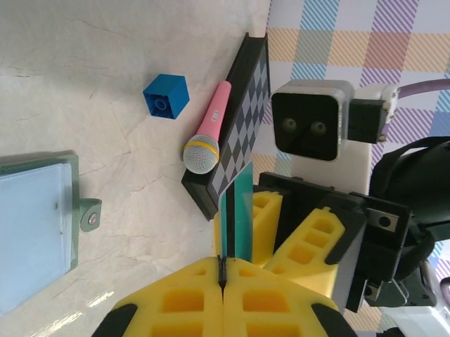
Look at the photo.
<question>From the gripper camera's point of view, where exactly is the pink microphone? Please answer with x, y, z in inches using the axes x right, y down, z forward.</question>
<answer>(-1.1, -0.8, 15.0)</answer>
